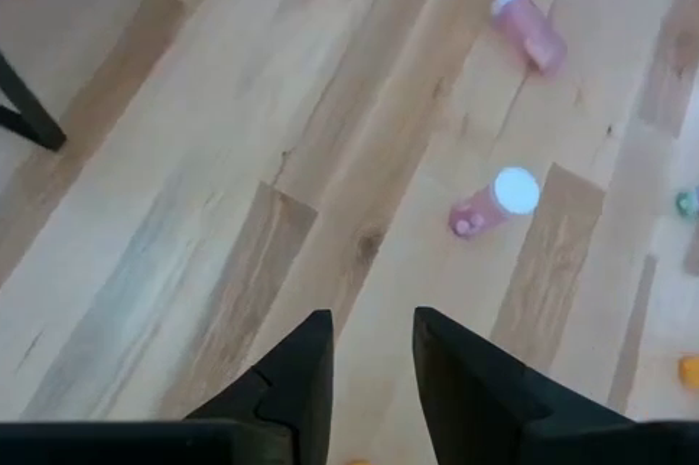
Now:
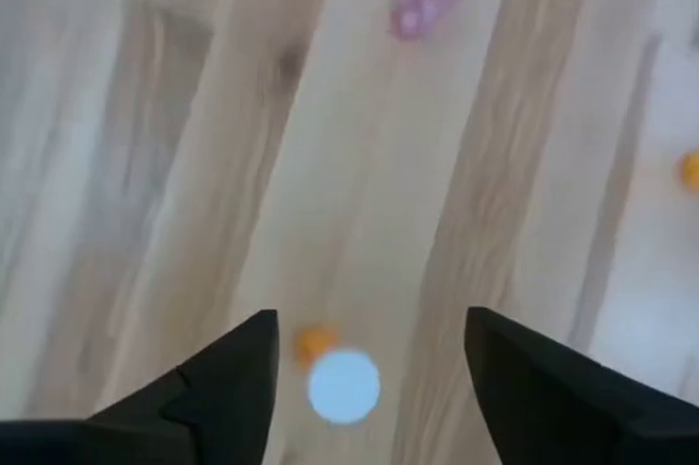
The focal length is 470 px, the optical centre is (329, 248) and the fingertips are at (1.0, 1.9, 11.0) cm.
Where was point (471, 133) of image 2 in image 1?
[505, 313]
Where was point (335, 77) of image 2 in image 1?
[402, 258]
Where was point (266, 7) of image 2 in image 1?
[357, 202]
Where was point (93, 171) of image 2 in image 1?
[208, 306]
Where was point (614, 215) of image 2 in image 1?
[621, 401]
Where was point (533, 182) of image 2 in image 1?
[554, 360]
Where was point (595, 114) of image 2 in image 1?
[605, 312]
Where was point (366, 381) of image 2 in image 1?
out of view
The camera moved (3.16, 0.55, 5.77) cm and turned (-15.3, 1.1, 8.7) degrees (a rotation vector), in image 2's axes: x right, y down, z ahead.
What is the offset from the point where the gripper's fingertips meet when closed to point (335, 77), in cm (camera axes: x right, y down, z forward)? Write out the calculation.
Match in image 1: (402, 258)
Lens distortion: small
With the camera's turn undone = (402, 258) rotated by (15.3, -1.1, -8.7) degrees = (386, 120)
Disparity in x = 386 - 335 = 51 px
Pixels from centre = 386 - 329 = 57 px
Depth = (focal length × move right - pixels from centre × move ahead) / disparity = (470 × 3.16 - 57 × 5.77) / 51 = (1485.2 - 328.89) / 51 = 1156.31 / 51 = 22.7 cm
Right of the camera = (x - centre x) × depth / focal length = (335 - 329) × 22.7 / 470 = 0.3 cm
Down from the camera = (y - centre y) × depth / focal length = (77 - 248) × 22.7 / 470 = -8.3 cm
Offset = (right, down, depth) - fingertips = (0.3, -8.3, 22.7) - (1.0, 1.9, 11.0) = (-0.7, -10.2, 11.7) cm
Would closing now pinch that exact spot? no
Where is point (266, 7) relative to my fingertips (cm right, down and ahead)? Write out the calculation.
Match in image 1: (357, 202)
Lens distortion: small
With the camera's turn undone = (357, 202) rotated by (15.3, -1.1, -8.7) degrees = (332, 66)
Disparity in x = 332 - 266 = 66 px
Pixels from centre = 332 - 329 = 3 px
Depth = (focal length × move right - pixels from centre × move ahead) / disparity = (470 × 3.16 - 3 × 5.77) / 66 = (1485.2 - 17.31) / 66 = 1467.89 / 66 = 22.2 cm
Right of the camera = (x - centre x) × depth / focal length = (266 - 329) × 22.2 / 470 = -3.0 cm
Down from the camera = (y - centre y) × depth / focal length = (7 - 248) × 22.2 / 470 = -11.4 cm
Offset = (right, down, depth) - fingertips = (-3.0, -11.4, 22.2) - (1.0, 1.9, 11.0) = (-4.0, -13.3, 11.2) cm
Would closing now pinch that exact spot? no
